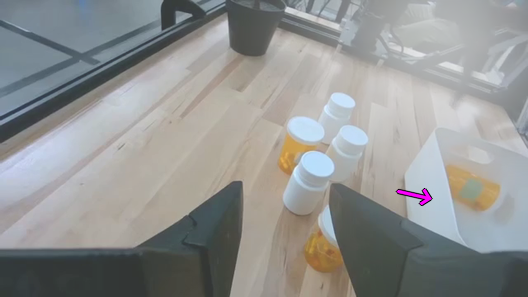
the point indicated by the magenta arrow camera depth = 301mm
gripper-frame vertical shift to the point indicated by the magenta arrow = Down 98mm
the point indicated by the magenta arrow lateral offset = Right 175mm
